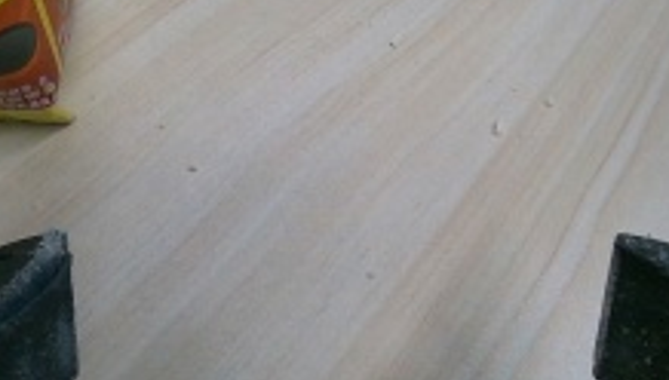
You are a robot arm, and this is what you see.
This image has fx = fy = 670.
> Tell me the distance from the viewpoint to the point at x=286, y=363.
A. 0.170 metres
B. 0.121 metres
B
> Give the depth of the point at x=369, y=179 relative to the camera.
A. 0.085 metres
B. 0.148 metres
B
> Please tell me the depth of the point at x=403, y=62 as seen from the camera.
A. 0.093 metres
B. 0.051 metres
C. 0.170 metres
C
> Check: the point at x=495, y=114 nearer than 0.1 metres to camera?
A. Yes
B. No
B
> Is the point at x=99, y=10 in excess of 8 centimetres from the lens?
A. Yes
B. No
A
